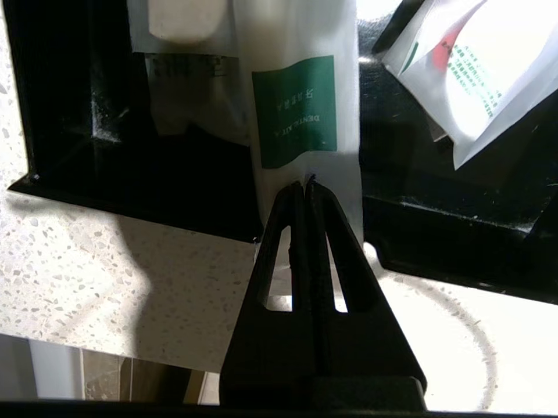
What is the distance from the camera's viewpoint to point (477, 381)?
225 mm

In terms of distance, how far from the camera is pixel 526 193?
0.16 metres

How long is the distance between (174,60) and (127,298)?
13.5 cm

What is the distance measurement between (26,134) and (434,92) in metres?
0.13

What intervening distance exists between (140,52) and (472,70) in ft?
0.37

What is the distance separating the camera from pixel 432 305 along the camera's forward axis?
200 millimetres

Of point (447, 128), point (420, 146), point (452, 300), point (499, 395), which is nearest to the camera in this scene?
point (447, 128)

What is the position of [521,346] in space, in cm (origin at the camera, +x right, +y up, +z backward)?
(13.6, -7.8, -21.1)

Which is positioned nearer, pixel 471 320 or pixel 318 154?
pixel 318 154

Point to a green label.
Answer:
(296, 110)

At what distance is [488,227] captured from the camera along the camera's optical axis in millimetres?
165

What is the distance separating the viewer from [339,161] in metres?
0.13

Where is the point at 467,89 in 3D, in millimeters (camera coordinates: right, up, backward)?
(59, 38, -120)

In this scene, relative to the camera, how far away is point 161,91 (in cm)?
14.4

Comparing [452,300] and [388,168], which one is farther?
[452,300]

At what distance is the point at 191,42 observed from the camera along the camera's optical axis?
0.12 meters

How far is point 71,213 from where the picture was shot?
183mm

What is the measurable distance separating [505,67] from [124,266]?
186mm
